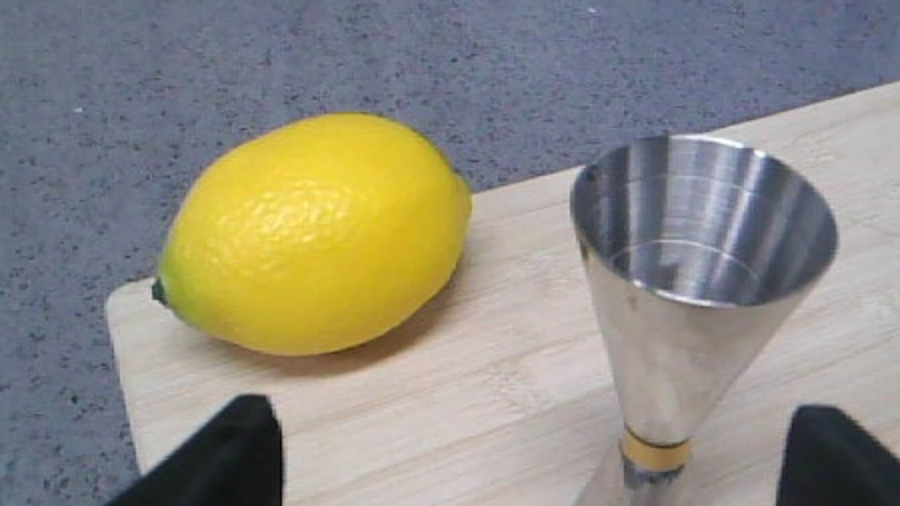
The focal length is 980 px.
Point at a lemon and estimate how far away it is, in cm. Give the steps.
Pixel: (315, 233)
Edge pixels: (191, 191), (451, 278)
Span in the image = √((451 − 191)² + (278 − 191)²) = 274 px
Real span ≈ 7.6 cm
Depth = focal length × real span ÷ span in the image = 980 × 7.6 ÷ 274 = 27.2 cm
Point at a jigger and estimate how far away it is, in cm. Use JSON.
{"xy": [685, 369], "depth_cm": 17.4}
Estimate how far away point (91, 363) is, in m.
0.312
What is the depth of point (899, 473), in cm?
9.8
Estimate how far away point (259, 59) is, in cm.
45.7
